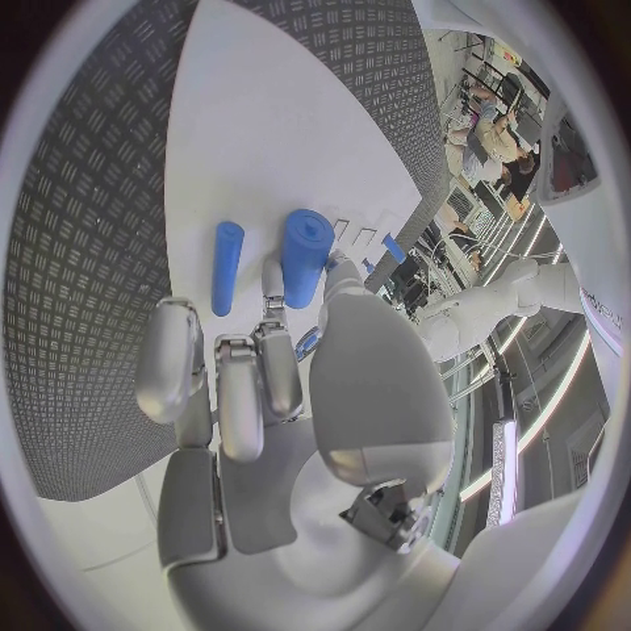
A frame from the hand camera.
**Between point <398, 281> and the thinner blue peg seen at <226, 267>, which is at greater depth?**
point <398, 281>

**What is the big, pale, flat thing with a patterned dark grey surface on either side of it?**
It is a white board or tabletop.

**Checking: how far is point <275, 237> from my camera right now?**
0.116 m

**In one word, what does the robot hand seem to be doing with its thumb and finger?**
Grasping

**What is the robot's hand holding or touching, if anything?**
A thick blue cylinder

